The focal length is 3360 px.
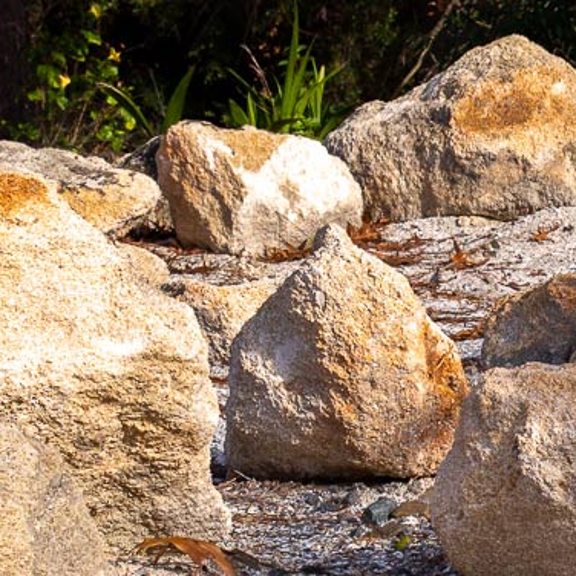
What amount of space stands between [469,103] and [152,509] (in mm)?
7378

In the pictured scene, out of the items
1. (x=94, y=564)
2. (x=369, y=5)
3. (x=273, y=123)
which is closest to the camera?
(x=94, y=564)

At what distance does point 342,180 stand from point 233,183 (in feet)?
2.25

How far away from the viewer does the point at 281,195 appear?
13059 millimetres

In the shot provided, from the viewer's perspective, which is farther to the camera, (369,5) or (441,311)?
(369,5)

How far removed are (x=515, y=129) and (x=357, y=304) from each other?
6.40 meters

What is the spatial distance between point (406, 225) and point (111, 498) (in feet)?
24.2

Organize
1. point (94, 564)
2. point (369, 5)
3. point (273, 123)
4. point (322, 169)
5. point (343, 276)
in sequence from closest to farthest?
1. point (94, 564)
2. point (343, 276)
3. point (322, 169)
4. point (273, 123)
5. point (369, 5)

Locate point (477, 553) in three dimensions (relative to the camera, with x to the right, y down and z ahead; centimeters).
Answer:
(32, 44, 562)

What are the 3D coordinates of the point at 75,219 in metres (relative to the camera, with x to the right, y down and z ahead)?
(-0.39, -0.13, 6.20)

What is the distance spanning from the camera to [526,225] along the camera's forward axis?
1317cm

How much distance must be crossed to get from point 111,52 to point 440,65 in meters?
5.58

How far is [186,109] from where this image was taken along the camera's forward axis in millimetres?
28468

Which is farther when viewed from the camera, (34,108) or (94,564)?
(34,108)

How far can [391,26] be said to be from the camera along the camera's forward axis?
27.6 meters

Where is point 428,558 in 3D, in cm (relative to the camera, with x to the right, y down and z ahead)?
(27, 51, 638)

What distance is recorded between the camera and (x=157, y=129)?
1937 cm

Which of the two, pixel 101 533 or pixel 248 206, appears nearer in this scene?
pixel 101 533

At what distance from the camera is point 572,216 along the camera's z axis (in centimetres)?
1330

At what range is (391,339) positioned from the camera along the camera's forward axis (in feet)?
24.0

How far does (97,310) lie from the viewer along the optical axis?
6.03 metres

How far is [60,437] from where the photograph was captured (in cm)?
601

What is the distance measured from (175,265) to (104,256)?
264 inches
